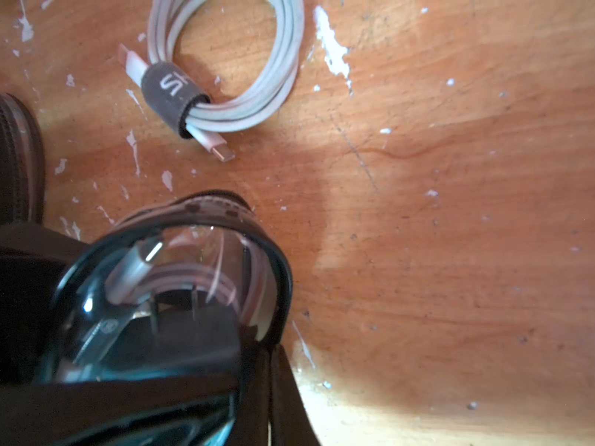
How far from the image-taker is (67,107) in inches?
4.92

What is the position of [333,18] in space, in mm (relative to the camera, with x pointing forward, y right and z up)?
(99, 14, 76)

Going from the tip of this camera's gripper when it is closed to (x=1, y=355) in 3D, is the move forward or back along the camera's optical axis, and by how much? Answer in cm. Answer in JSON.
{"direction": "back", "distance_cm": 2.8}

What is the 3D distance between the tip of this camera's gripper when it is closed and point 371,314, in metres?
0.04

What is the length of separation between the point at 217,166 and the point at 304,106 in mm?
46

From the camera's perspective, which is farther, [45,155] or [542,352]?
[45,155]

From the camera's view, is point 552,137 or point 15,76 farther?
point 15,76

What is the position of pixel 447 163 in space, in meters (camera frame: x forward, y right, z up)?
(0.097, 0.054, 0.020)

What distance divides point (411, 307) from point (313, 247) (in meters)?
0.04

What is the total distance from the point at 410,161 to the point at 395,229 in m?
0.03

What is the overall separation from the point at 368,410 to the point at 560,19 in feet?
0.48

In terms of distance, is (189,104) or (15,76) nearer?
(189,104)

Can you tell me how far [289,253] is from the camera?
10.9cm

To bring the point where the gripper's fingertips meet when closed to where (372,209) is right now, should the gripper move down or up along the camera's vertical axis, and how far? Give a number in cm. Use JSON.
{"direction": "up", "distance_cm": 5.4}

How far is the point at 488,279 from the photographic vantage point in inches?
3.84

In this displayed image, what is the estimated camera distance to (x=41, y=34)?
125mm

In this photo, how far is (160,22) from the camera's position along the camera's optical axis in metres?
0.10

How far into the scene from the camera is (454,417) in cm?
10.3

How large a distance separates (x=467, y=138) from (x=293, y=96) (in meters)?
0.07

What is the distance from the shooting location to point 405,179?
0.327 feet

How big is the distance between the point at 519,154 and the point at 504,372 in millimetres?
72

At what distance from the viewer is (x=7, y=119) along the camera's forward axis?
0.381 feet

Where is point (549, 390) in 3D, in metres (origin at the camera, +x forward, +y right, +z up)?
(0.097, 0.086, -0.054)

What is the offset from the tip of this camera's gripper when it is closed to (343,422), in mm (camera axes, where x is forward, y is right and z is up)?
(15, 29, -31)

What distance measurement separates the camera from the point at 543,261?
94mm
